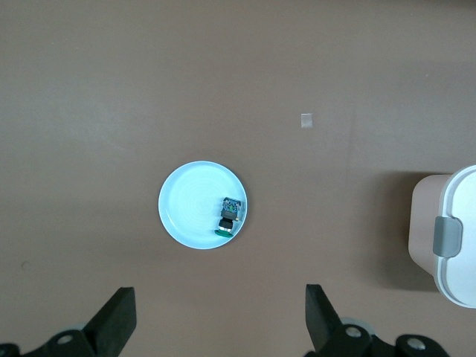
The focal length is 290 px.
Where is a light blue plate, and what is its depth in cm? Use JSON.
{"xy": [194, 191], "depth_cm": 60.9}
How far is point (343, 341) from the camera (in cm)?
9.9
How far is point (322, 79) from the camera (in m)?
0.593
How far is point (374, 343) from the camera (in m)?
0.100
